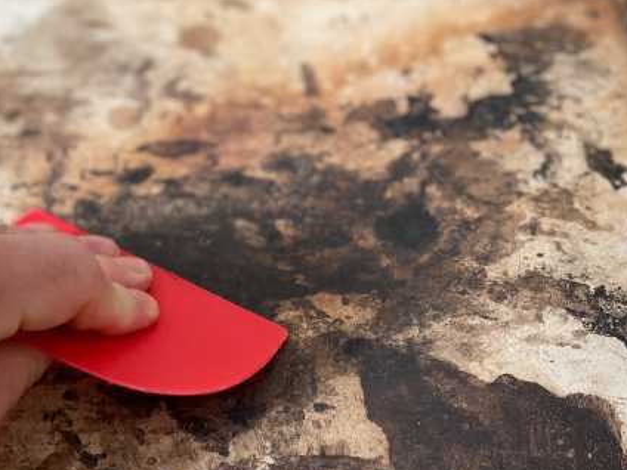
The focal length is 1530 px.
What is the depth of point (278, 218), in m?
0.591
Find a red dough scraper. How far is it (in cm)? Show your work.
Pixel: (172, 343)
Opposite edges: (18, 334), (272, 355)
Size in pixels = √((272 - 18)² + (355 - 334)²) = 255 px
Actual size ≈ 9.0 cm
Depth = focal length · actual size / size in pixels = 1530 · 9.0 / 255 = 54.0 cm
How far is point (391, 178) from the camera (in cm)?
59.7
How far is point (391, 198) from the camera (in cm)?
59.1
